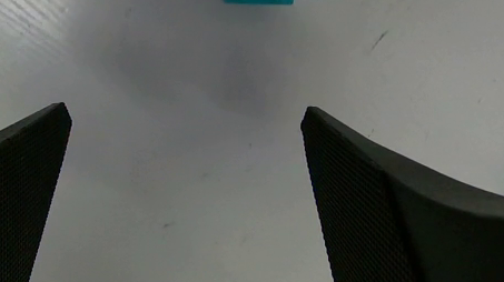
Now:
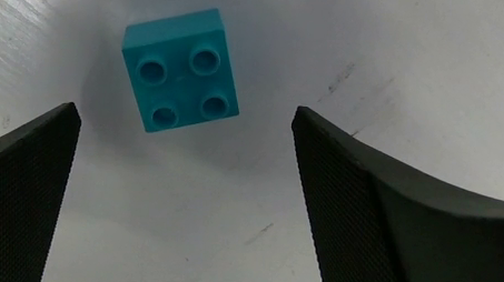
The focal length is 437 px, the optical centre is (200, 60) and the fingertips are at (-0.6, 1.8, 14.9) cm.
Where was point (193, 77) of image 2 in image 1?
out of view
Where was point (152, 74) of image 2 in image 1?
out of view
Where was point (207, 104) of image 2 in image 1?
out of view
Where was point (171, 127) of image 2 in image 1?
[247, 0]
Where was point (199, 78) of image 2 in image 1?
out of view
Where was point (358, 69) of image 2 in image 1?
out of view
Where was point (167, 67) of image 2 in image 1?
out of view
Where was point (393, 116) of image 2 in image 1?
[412, 20]
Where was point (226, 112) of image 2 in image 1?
out of view
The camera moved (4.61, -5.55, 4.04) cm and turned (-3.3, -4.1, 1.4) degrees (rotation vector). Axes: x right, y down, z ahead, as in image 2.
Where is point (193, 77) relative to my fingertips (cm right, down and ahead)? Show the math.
Match in image 1: out of view, so can't triangulate
Depth ≈ 13.1 cm
Right of the camera = (x - centre x) * depth / focal length = (193 - 200) * 13.1 / 437 = -0.2 cm
Down from the camera = (y - centre y) * depth / focal length = (77 - 60) * 13.1 / 437 = 0.5 cm
Offset = (right, down, depth) - fingertips = (-0.2, 0.5, 13.1) - (-0.6, 1.8, 14.9) = (0.4, -1.3, -1.8) cm
Is that point where the fingertips would close? no
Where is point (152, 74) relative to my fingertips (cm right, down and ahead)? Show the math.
Match in image 1: out of view, so can't triangulate
Depth ≈ 13.0 cm
Right of the camera = (x - centre x) * depth / focal length = (152 - 200) * 13.0 / 437 = -1.4 cm
Down from the camera = (y - centre y) * depth / focal length = (74 - 60) * 13.0 / 437 = 0.4 cm
Offset = (right, down, depth) - fingertips = (-1.4, 0.4, 13.0) - (-0.6, 1.8, 14.9) = (-0.8, -1.4, -1.9) cm
Is that point where the fingertips would close? no
